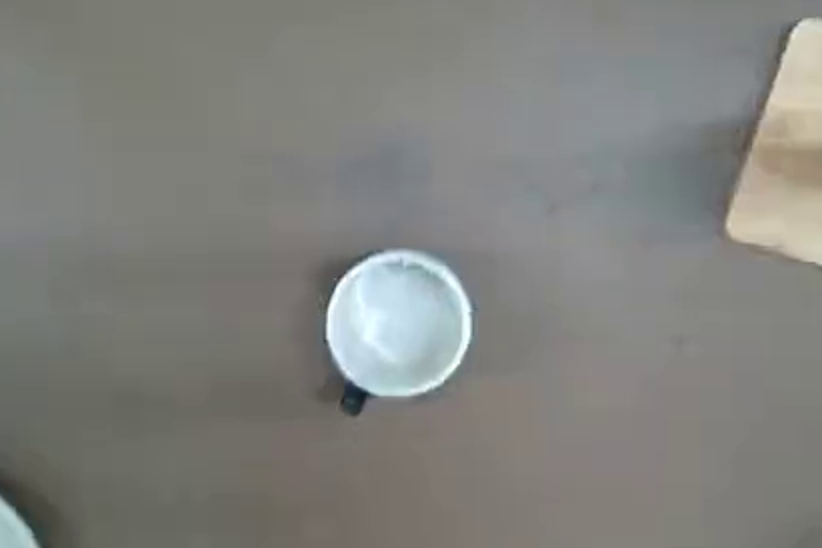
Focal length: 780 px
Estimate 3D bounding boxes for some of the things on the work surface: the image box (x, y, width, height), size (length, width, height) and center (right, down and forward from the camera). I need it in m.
1. white mug: [326, 250, 146, 164]; [0.099, 0.096, 0.072]; [-0.008, 0.034, 0.562] m

